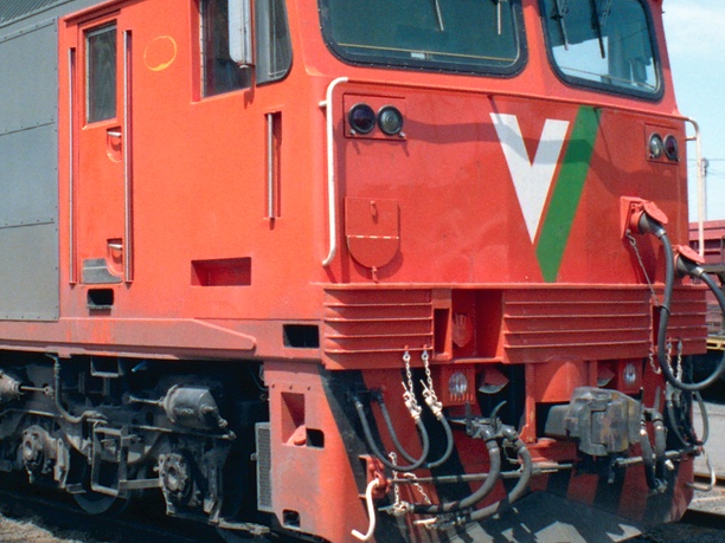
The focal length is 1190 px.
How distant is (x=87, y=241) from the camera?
6766 mm

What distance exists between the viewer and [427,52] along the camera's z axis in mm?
5874

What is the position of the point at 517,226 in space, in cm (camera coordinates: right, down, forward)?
(76, -22, 603)

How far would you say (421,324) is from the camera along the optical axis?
553cm

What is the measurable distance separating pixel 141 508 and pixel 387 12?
4.21 m

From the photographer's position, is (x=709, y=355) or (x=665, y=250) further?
(x=709, y=355)

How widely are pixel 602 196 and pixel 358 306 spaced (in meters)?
1.82

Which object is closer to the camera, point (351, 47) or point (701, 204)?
point (351, 47)

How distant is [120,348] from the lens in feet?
21.0

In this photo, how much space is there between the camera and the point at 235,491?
20.2 ft

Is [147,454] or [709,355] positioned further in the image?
[709,355]

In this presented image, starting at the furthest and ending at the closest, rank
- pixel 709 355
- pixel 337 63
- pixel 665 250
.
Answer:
pixel 709 355
pixel 665 250
pixel 337 63

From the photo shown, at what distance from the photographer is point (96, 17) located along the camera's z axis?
22.1ft

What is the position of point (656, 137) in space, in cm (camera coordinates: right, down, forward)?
(165, -76, 693)

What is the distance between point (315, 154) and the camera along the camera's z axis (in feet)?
17.7

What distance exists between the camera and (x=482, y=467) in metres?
5.97

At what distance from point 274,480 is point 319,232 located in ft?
3.98

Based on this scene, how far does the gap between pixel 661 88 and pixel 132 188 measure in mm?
3191

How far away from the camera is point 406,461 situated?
5.44 metres

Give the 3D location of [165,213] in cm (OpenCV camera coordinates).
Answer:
(-104, -31, 622)

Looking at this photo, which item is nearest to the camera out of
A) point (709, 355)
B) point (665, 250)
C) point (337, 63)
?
point (337, 63)

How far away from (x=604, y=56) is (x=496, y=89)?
1032 millimetres

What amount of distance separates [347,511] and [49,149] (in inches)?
122
